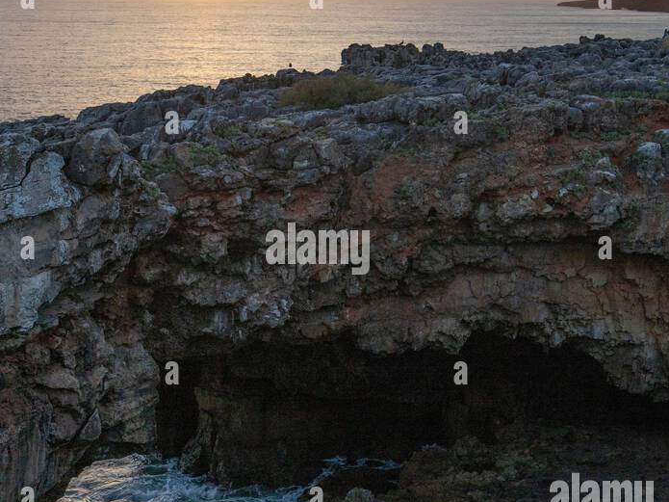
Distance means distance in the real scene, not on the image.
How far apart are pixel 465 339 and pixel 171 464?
1135 centimetres

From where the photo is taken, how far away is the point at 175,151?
20.9m

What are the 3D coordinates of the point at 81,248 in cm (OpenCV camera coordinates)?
(-440, -5, 1865)

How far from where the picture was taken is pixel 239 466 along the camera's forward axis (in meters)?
28.9

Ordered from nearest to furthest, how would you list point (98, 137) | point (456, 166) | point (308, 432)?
point (98, 137) → point (456, 166) → point (308, 432)

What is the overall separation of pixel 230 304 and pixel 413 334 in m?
4.10

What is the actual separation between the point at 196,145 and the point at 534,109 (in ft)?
23.1

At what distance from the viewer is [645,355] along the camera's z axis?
23021mm

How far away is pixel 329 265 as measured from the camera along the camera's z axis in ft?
72.5

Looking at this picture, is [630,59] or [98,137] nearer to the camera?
[98,137]

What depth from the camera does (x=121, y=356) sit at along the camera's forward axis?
20374mm

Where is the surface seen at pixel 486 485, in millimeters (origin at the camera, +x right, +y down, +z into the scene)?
(3341, 5142, 23510)

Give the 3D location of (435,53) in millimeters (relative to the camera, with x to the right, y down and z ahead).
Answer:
(3704, -7234, 39884)

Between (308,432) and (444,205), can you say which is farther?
(308,432)

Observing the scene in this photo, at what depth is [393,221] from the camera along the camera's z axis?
22016 millimetres

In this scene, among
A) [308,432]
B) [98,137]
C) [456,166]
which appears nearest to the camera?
[98,137]

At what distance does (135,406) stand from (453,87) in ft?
37.2

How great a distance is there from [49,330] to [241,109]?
310 inches

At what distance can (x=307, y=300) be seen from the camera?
22.3m

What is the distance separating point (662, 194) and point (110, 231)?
10.9 meters

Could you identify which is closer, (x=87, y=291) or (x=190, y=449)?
(x=87, y=291)

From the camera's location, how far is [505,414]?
87.3ft

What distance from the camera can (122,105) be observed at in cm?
3002
